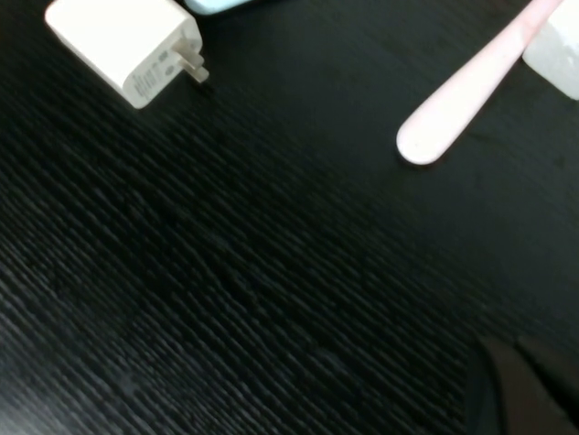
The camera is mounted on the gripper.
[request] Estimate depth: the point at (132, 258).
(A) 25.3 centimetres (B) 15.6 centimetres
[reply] A
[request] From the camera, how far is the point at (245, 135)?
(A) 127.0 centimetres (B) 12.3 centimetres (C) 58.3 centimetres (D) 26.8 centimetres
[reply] D
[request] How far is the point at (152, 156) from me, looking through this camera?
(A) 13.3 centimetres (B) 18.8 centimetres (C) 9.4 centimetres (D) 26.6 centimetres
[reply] D
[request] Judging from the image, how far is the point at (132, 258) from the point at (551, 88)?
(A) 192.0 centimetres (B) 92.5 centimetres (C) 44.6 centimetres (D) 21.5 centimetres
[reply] D
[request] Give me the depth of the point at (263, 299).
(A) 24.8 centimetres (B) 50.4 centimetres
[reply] A
